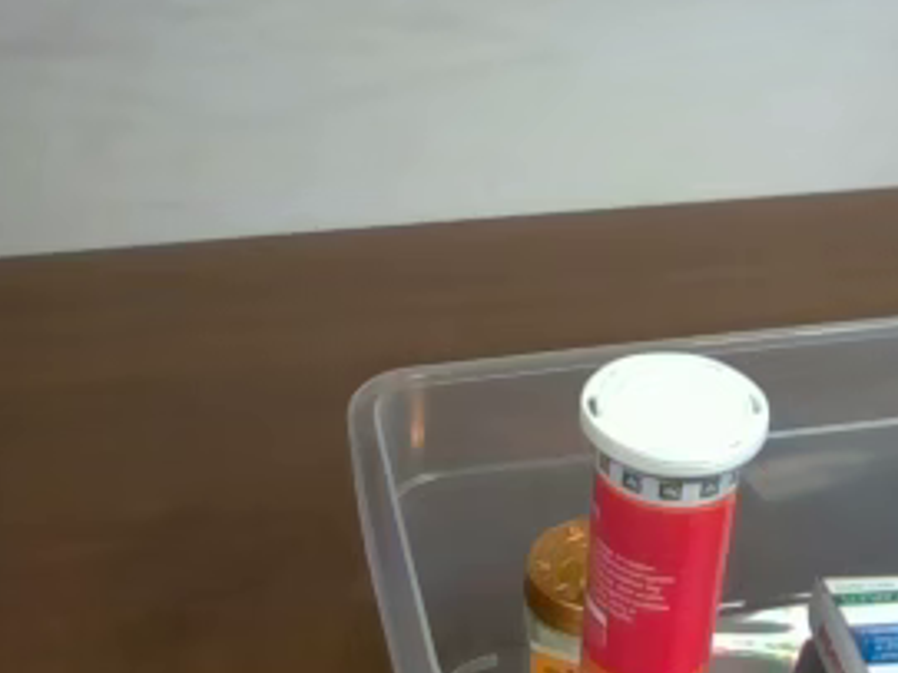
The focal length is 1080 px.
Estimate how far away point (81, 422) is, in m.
0.466
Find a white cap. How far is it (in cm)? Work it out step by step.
Pixel: (674, 409)
Endpoints: (581, 414), (767, 414)
Size in the image = 767 - 581 = 186 px
Actual size ≈ 3.4 cm
Depth = focal length · actual size / size in the image = 1080 · 3.4 / 186 = 19.7 cm
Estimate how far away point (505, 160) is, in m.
0.636
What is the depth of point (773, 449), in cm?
32.4
